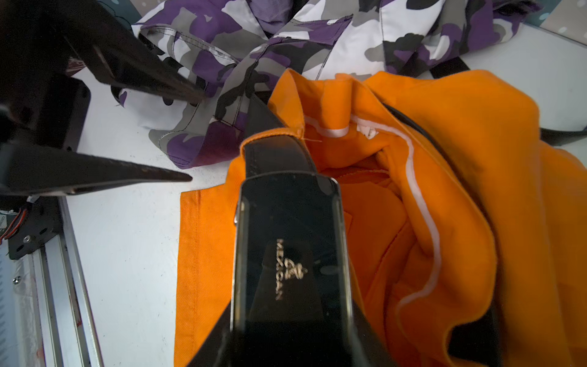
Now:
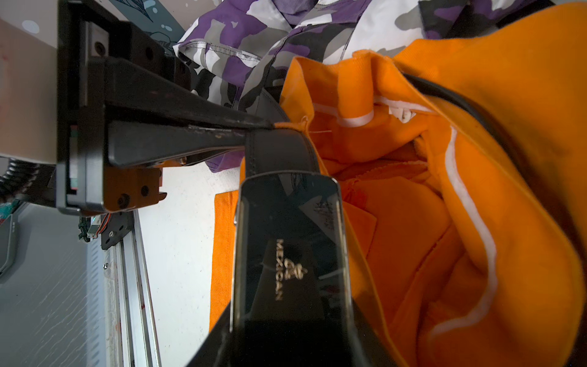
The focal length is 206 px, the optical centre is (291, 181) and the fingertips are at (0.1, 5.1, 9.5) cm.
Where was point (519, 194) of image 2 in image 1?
[459, 198]
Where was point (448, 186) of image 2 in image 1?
[407, 190]
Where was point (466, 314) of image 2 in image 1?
[421, 288]
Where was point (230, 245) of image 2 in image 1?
[199, 245]
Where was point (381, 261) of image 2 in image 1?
[356, 250]
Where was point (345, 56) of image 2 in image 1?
[324, 74]
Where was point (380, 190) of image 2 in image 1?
[354, 192]
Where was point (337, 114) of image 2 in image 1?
[318, 125]
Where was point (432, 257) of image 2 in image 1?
[394, 245]
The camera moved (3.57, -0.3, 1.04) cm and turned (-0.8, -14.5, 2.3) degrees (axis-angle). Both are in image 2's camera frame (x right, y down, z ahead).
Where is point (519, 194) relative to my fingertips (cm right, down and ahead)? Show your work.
Match in image 1: (459, 198)
Lens distortion: small
Without the rotation = (459, 198) rotated by (0.8, 14.5, -2.3) degrees = (572, 190)
Parallax in x = 572 - 519 = 53 px
Pixels from centre = 572 - 291 = 281 px
Depth = (focal length × move right - pixels from centre × move ahead) / parallax = (206 × 3.57 - 281 × 1.04) / 53 = (735.42 - 292.24) / 53 = 443.18 / 53 = 8.4 cm
Right of the camera = (x - centre x) × depth / focal length = (519 - 291) × 8.4 / 206 = 9.3 cm
Down from the camera = (y - centre y) × depth / focal length = (194 - 181) × 8.4 / 206 = 0.5 cm
Offset = (right, down, depth) - fingertips = (9.3, 0.5, 8.4) - (0.1, 5.1, 9.5) = (9.2, -4.6, -1.1) cm
Between the fingers? no
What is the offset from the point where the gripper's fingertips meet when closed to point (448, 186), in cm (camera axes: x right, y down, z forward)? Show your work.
Match in image 1: (407, 190)
Lens distortion: small
Without the rotation = (407, 190) rotated by (0.8, 14.5, -2.3) degrees = (489, 182)
Parallax in x = 489 - 448 = 41 px
Pixels from centre = 489 - 291 = 198 px
Depth = (focal length × move right - pixels from centre × move ahead) / parallax = (206 × 3.57 - 198 × 1.04) / 41 = (735.42 - 205.92) / 41 = 529.5 / 41 = 12.9 cm
Right of the camera = (x - centre x) × depth / focal length = (448 - 291) × 12.9 / 206 = 9.8 cm
Down from the camera = (y - centre y) × depth / focal length = (186 - 181) × 12.9 / 206 = 0.3 cm
Offset = (right, down, depth) - fingertips = (9.8, 0.3, 12.9) - (0.1, 5.1, 9.5) = (9.7, -4.8, 3.4) cm
Between the fingers? no
